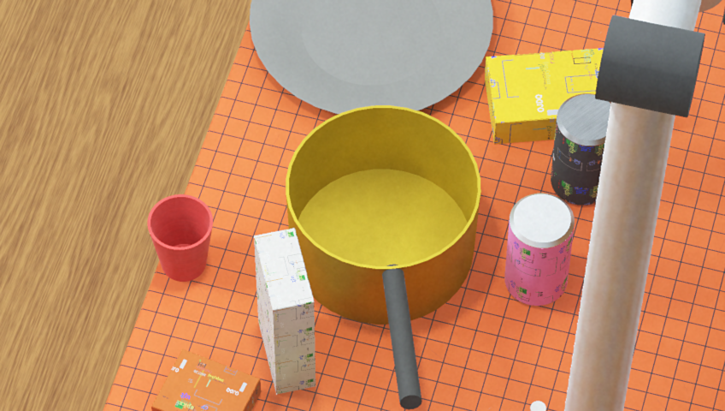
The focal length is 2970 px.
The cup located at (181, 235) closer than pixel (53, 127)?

yep

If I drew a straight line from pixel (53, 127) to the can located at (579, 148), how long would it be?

4.0 ft

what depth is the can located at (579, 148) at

10.1 ft

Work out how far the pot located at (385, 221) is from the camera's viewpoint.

10.3 ft

